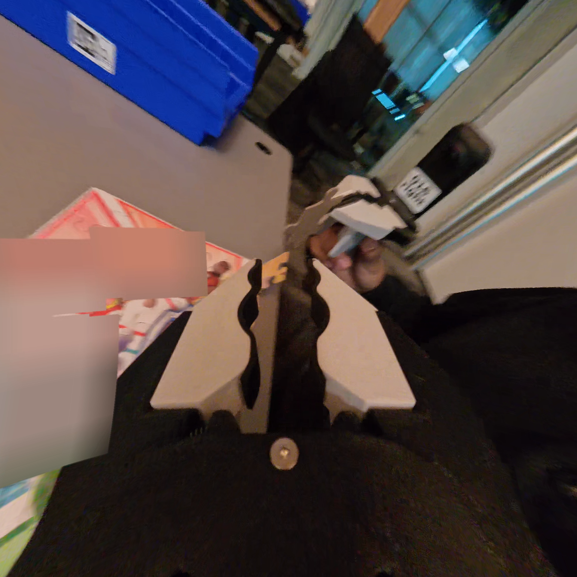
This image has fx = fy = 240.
From where the picture was taken, point (421, 276) is about 9 ft away.
The scene depth at point (545, 177) is 7 ft.
